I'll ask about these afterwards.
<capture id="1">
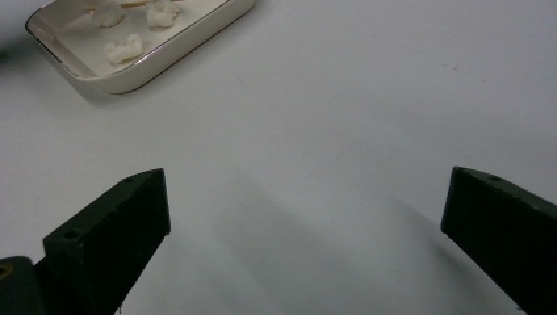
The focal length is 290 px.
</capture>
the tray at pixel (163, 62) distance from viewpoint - 18 cm
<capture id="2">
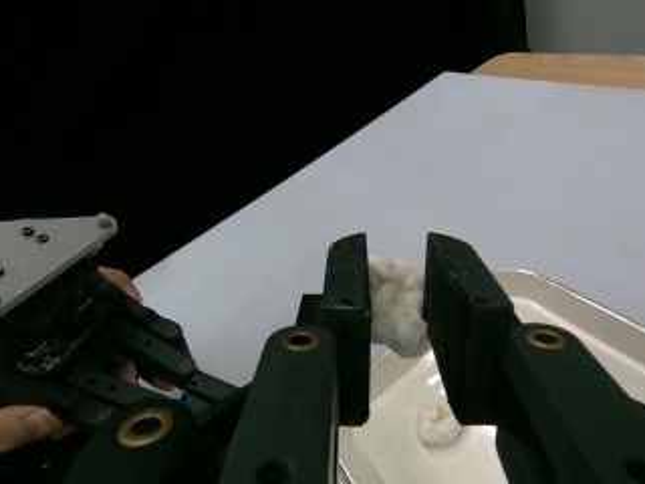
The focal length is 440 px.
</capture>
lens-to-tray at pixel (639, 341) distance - 19 cm
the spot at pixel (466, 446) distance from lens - 21 cm
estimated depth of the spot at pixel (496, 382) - 7 cm
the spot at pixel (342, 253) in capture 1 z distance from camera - 11 cm
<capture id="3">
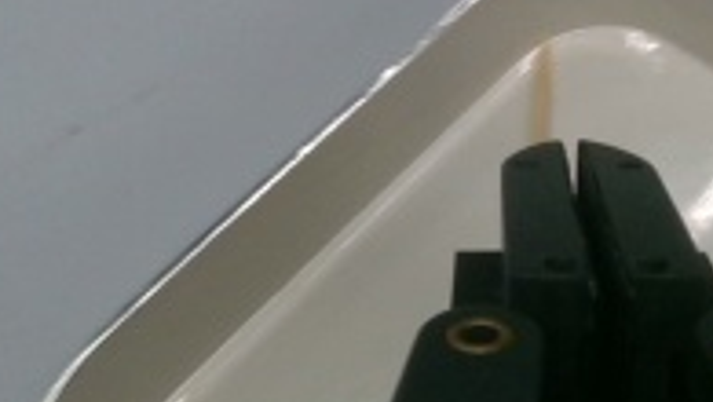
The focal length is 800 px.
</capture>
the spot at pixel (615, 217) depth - 8 cm
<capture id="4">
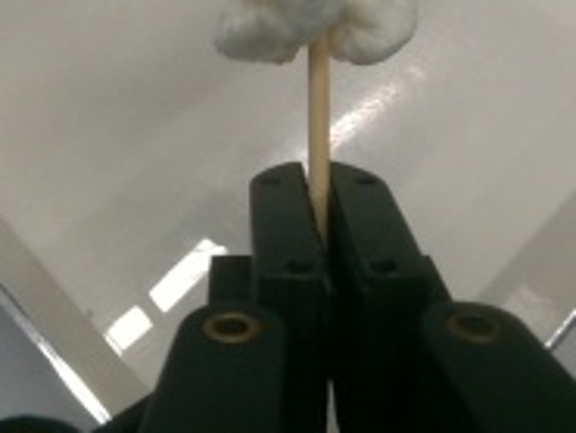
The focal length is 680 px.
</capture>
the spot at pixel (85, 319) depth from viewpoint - 12 cm
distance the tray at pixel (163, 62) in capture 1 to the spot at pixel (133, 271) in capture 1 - 15 cm
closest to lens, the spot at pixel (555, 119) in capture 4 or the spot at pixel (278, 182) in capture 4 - the spot at pixel (278, 182) in capture 4
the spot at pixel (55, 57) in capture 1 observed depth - 18 cm
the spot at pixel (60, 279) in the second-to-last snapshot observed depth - 16 cm
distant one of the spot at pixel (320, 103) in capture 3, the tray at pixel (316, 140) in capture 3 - the spot at pixel (320, 103) in capture 3
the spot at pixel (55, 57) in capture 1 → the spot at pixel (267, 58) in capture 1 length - 14 cm
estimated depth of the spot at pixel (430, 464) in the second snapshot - 21 cm
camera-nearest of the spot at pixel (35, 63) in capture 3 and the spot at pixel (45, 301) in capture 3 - the spot at pixel (45, 301) in capture 3
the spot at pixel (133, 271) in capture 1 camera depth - 7 cm
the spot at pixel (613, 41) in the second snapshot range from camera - 84 cm
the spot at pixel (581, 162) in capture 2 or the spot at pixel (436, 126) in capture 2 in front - the spot at pixel (581, 162) in capture 2
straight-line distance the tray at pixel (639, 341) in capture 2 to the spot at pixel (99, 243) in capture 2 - 25 cm
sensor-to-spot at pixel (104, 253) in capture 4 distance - 12 cm
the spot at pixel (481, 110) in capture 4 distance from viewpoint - 15 cm
